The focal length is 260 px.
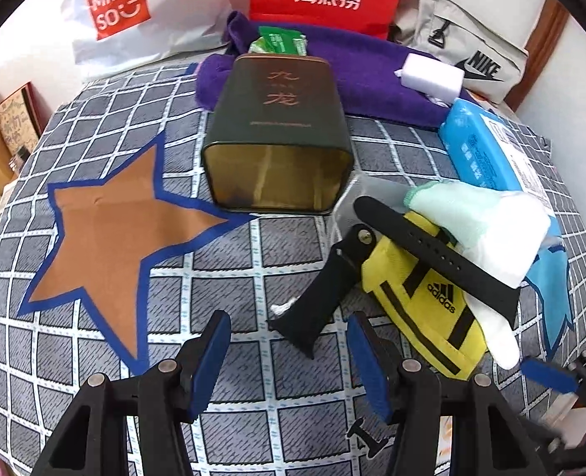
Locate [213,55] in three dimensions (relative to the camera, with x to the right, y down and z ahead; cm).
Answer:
(-7.3, -17.3, 18.8)

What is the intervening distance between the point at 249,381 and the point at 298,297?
0.176 ft

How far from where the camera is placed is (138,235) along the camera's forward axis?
0.149 m

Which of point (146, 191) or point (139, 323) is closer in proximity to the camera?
point (139, 323)

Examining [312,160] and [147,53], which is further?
[147,53]

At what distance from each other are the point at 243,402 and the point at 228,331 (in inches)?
1.75

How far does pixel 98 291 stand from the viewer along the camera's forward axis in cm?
12.9

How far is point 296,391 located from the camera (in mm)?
119

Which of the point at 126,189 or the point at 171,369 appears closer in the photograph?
the point at 171,369

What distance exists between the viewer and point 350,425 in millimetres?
112

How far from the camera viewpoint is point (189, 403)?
6.1 cm

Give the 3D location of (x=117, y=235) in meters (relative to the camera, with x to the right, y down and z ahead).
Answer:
(-0.122, -0.004, 0.147)

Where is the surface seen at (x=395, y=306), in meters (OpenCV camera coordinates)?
(0.056, 0.036, 0.127)

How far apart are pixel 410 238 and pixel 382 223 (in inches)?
0.76

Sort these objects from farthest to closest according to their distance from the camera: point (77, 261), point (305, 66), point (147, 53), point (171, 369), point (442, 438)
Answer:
point (147, 53)
point (305, 66)
point (77, 261)
point (442, 438)
point (171, 369)

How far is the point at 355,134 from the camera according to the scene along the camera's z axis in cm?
21.7

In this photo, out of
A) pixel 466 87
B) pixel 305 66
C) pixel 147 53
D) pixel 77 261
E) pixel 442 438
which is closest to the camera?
pixel 442 438

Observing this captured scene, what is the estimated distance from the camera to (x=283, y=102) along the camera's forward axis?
13.2cm

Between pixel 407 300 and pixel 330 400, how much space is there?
0.070 meters

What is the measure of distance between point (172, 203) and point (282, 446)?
0.551 ft

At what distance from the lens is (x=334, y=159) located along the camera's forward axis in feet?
0.414

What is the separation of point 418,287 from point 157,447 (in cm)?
14.8

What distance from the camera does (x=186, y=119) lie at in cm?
20.3
